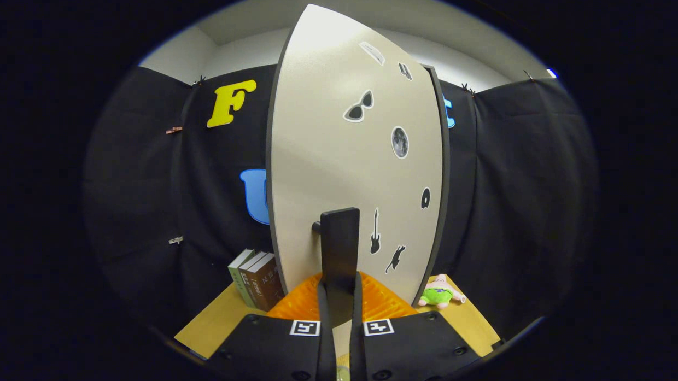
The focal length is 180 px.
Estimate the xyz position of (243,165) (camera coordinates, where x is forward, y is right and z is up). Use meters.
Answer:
(0.484, -0.290, 0.090)

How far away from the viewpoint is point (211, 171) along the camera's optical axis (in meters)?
0.470

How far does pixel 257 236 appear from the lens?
49.6 cm

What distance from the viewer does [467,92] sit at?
438 mm

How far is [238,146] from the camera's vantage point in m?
0.477

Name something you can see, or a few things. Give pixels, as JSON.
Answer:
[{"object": "upright door handle", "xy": [339, 240]}]

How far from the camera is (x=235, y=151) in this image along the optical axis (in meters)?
0.478

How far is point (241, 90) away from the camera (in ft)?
1.420

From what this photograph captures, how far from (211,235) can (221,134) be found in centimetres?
38.3

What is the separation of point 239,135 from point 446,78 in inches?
29.40

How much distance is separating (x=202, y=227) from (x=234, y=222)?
0.468ft

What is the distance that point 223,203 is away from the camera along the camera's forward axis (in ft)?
1.589

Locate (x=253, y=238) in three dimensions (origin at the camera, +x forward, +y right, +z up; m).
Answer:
(0.495, -0.265, -0.166)

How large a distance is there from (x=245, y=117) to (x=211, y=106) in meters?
0.159

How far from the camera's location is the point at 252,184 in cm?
48.2
